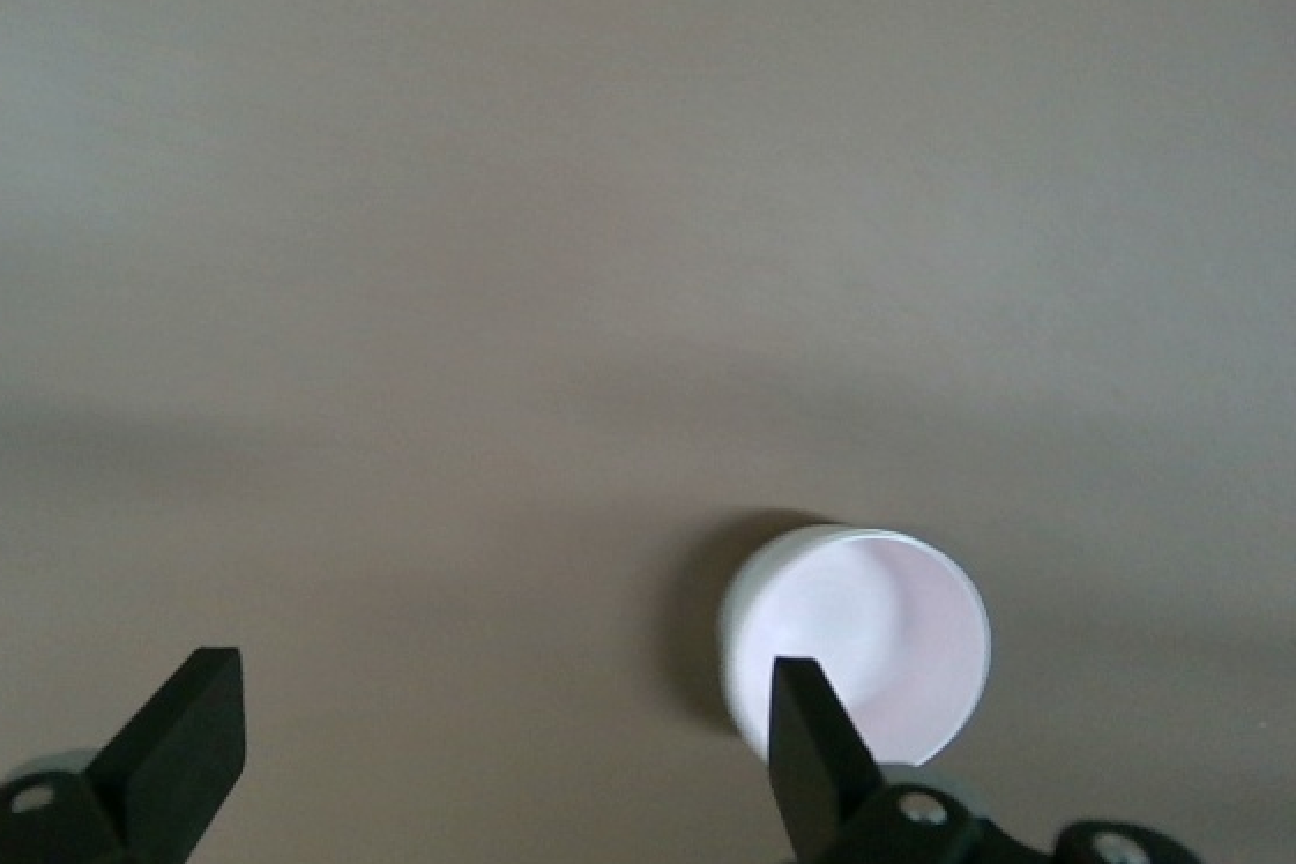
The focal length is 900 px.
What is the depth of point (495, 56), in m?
0.386
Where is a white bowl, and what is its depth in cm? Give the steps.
Pixel: (872, 601)
Edge pixels: (721, 637), (989, 650)
Size in the image = √((989 − 721)² + (650 − 637)²) = 268 px
Real size ≈ 12.5 cm
Distance = focal length × real size / size in the image = 900 × 12.5 / 268 = 42.0 cm
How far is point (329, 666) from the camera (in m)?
0.406
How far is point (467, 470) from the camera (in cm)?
40.4
